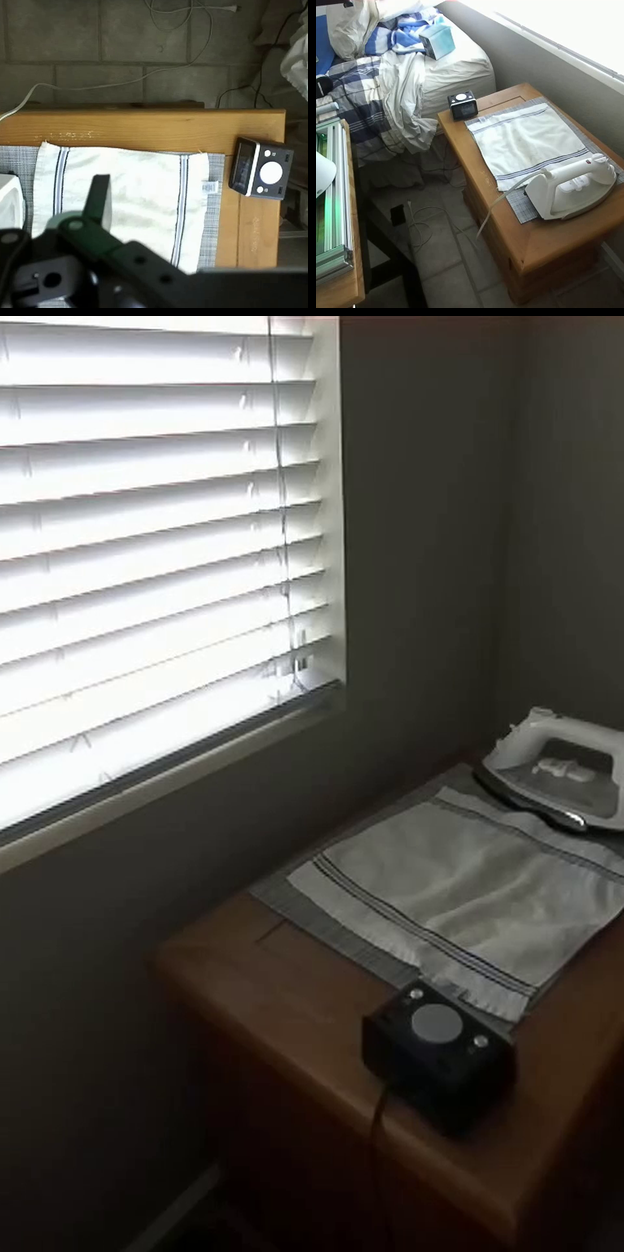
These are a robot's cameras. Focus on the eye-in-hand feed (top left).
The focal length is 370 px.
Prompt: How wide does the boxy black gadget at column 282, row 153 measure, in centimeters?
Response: 10.0 cm

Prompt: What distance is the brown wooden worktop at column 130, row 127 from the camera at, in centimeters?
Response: 67.4 cm

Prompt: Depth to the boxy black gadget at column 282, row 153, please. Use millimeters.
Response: 643 mm

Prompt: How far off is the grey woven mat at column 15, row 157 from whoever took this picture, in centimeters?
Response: 66.8 cm

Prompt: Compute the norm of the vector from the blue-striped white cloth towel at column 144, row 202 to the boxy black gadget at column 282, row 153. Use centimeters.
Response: 26.0 cm

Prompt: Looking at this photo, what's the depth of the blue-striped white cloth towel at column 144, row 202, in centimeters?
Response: 69.5 cm

